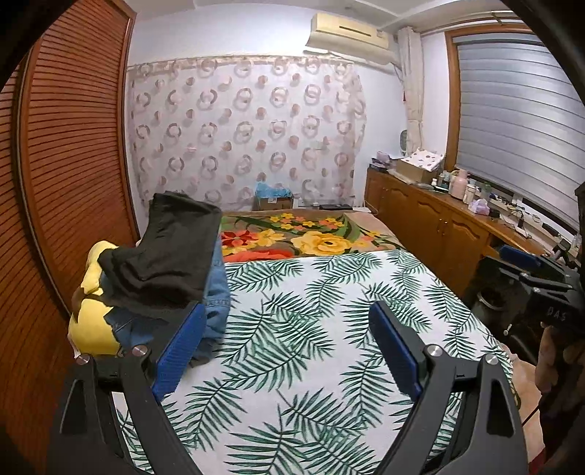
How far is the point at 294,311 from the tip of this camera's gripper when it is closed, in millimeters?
257

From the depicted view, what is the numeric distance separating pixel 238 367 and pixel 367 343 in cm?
19.6

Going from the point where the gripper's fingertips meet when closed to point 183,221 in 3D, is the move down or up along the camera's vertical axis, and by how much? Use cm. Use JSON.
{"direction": "up", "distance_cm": 7.4}

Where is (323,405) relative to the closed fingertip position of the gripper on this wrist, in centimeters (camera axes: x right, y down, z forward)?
(4.5, 16.1, 9.5)

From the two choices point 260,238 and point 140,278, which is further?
point 260,238

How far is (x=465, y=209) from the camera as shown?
46.85 inches

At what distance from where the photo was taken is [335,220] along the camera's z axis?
146.8 centimetres

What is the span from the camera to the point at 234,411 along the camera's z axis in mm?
212

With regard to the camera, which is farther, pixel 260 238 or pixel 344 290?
pixel 260 238

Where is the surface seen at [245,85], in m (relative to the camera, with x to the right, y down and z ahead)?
(-0.361, -1.413, 1.608)

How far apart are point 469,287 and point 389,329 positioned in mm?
1605

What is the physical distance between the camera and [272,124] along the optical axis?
6.020ft

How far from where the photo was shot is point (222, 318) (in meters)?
0.290

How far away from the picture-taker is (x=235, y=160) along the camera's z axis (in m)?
1.917

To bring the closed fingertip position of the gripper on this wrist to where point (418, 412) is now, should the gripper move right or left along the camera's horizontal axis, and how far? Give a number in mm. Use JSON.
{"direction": "right", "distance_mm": 38}

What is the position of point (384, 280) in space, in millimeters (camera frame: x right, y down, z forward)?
(212, 75, 459)

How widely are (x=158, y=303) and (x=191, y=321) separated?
174 mm

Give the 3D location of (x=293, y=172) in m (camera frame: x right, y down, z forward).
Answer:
(0.058, -0.692, 2.071)

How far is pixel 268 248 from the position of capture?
1.079 m

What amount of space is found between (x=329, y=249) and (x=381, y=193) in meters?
1.276

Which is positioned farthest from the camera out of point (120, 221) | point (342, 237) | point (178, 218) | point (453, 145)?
point (453, 145)

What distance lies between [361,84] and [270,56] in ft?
3.037

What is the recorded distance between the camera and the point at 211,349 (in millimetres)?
287

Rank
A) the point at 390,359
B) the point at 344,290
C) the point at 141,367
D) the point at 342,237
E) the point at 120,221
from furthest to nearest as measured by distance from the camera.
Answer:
the point at 342,237 → the point at 120,221 → the point at 344,290 → the point at 390,359 → the point at 141,367

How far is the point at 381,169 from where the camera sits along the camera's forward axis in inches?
79.45

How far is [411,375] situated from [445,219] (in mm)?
1669

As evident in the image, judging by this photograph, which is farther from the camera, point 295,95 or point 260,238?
point 295,95
